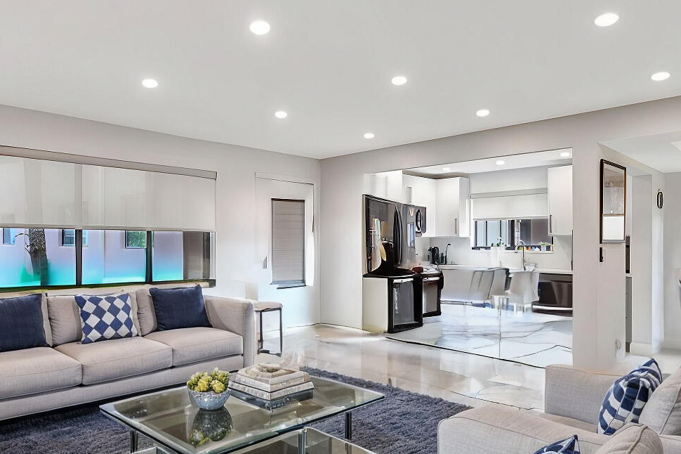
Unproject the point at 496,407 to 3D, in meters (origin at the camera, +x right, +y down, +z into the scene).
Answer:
(0.56, 0.66, 1.90)

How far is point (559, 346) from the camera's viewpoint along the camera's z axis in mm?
6234

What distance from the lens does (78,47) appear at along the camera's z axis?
3.23 m

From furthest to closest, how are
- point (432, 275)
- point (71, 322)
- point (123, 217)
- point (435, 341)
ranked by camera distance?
point (432, 275) → point (435, 341) → point (123, 217) → point (71, 322)

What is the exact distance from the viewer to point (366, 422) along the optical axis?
3.43 meters

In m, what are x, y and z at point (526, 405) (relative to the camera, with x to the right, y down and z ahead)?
(1.40, 1.37, 4.01)

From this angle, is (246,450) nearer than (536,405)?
Yes

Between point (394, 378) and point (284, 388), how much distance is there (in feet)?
6.69

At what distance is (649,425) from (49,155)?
497 centimetres

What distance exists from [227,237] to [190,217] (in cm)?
59

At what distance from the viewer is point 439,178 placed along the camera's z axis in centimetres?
893

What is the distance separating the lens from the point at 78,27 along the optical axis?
2937mm

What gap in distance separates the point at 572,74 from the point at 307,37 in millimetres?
2088

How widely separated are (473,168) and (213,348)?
5.09m

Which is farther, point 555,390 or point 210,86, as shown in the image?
point 210,86

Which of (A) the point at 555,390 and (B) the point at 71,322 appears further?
(B) the point at 71,322

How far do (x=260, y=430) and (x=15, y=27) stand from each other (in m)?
2.66

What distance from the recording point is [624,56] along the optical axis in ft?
12.1

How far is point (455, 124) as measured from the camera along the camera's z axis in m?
5.60

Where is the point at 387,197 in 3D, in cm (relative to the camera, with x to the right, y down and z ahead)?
(66, -42, 756)

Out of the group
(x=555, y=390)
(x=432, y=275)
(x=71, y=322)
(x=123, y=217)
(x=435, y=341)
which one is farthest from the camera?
(x=432, y=275)

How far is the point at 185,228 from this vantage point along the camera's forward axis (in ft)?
19.0

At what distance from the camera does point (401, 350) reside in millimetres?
5947
